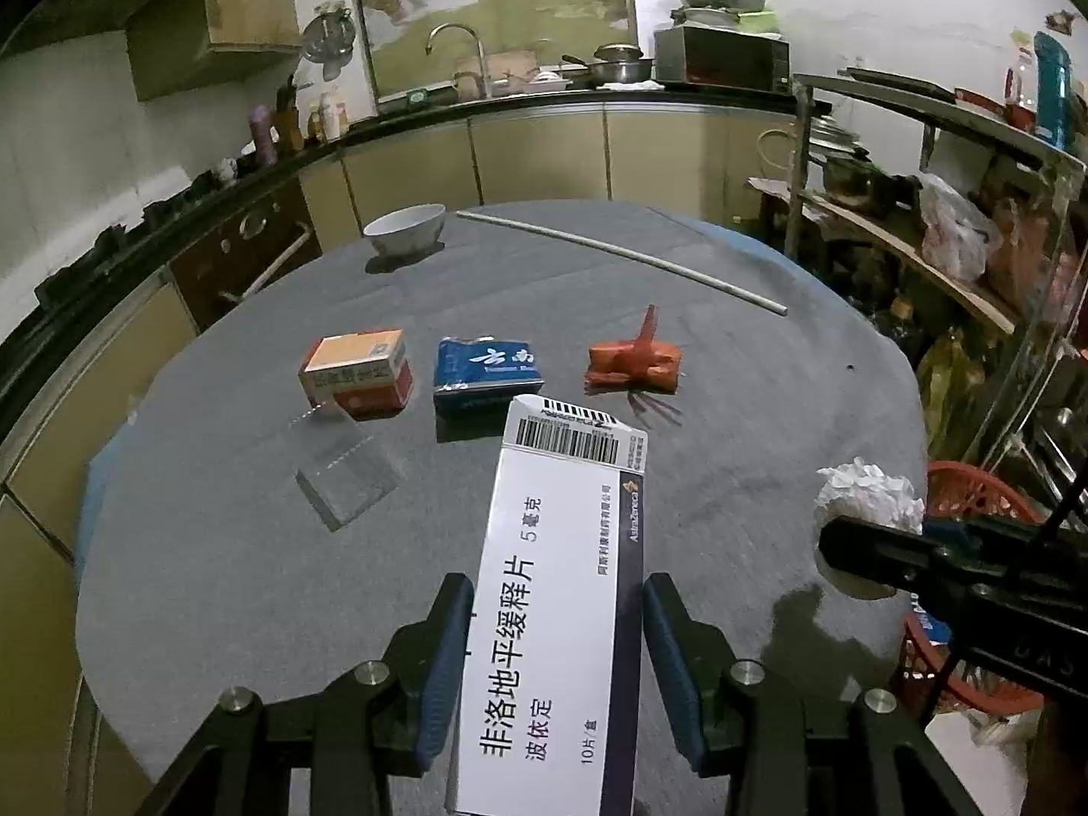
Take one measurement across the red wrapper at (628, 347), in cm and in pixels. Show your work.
True span ≈ 6.8 cm
Edge pixels: (589, 347), (680, 349)
Span in the image = sqrt((680 - 589)^2 + (349 - 347)^2) = 91 px
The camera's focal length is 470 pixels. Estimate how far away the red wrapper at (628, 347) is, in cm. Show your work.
Distance = focal length * true span / span in the image = 470 * 6.8 / 91 = 35.1 cm
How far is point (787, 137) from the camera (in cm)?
120.0
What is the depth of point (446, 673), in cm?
9.1
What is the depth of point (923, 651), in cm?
21.5
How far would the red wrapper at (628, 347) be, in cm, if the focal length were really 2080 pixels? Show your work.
Distance = focal length * true span / span in the image = 2080 * 6.8 / 91 = 155.4 cm
